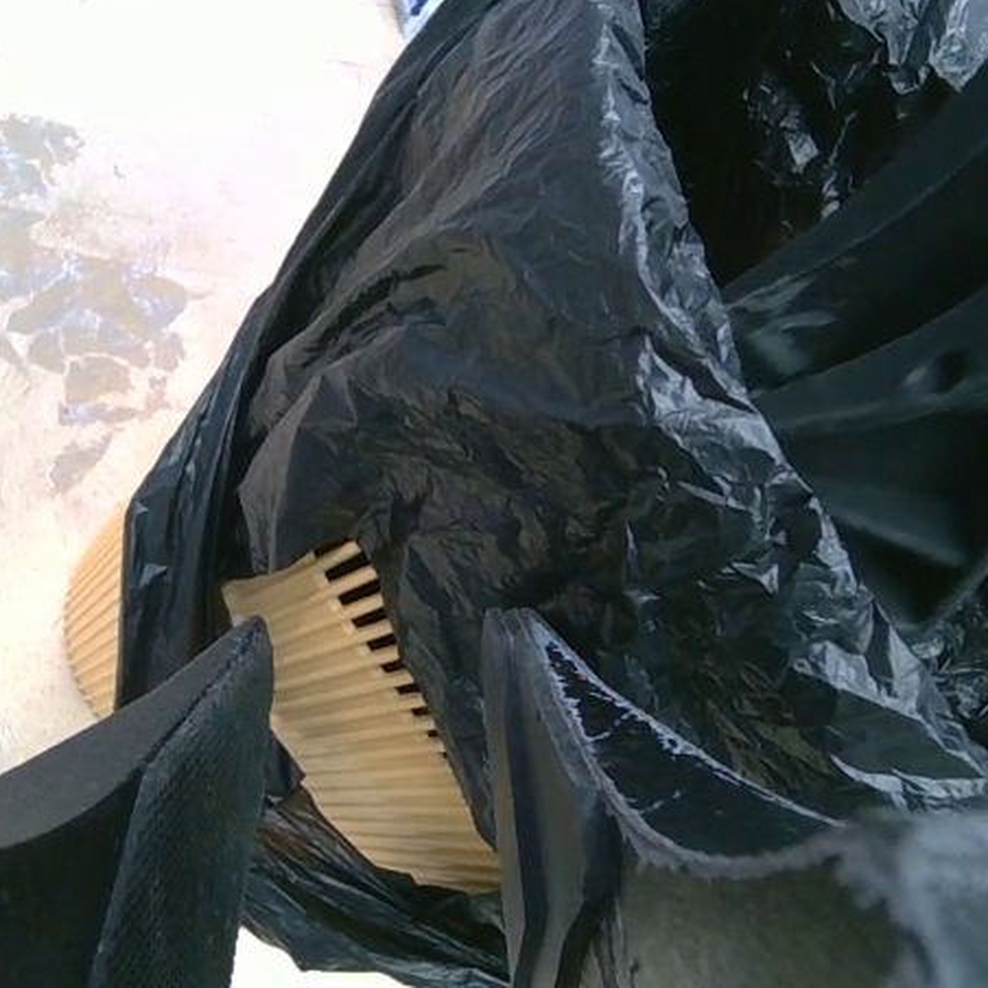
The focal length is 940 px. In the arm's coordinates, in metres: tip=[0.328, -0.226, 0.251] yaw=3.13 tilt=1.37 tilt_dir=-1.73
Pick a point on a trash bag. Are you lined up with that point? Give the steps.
Trash bag: at (477, 409)
Spot straight below the gripper: (392, 626)
Gap right in the picture ≈ -0.009 m (as if seen from straight overhead; perspective puts the point's pixel right of the landing spot)
Gap up in the picture ≈ 0.019 m
Picture right, in the arm's axes = (cos(yaw), sin(yaw)) = (cos(3.13), sin(3.13)) = (-1.000, 0.012)
Picture up, in the arm's axes = (-sin(yaw), cos(yaw)) = (-0.012, -1.000)
Move = gap right × picture right + gap up × picture up = -0.009 × (-1.000, 0.012) + 0.019 × (-0.012, -1.000) = (0.009, -0.019) m
Target = tip + move = (0.328, -0.226) + (0.009, -0.019) = (0.337, -0.245) m
Length of the move = √(0.009² + (-0.019)²) = 0.021 m
Lined up (within 0.02 m)? 0.021 ≥ 0.02, so no
